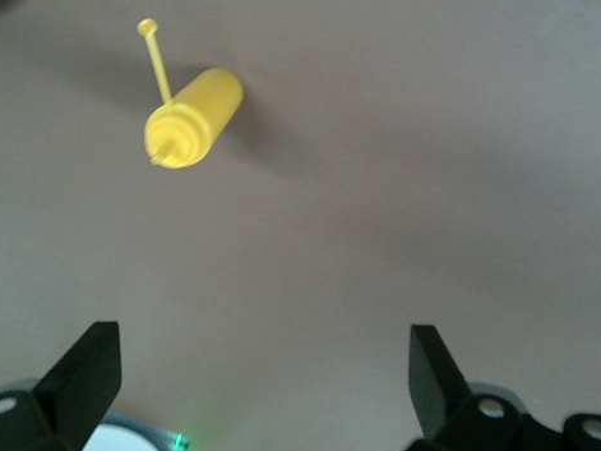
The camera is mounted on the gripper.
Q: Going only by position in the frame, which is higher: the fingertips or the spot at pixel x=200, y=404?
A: the fingertips
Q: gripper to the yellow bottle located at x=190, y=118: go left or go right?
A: left
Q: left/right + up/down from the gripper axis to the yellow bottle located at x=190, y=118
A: 66 millimetres to the left, 64 millimetres up
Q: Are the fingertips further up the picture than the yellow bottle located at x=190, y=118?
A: no
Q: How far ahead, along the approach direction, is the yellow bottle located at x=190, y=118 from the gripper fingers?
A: 193 millimetres
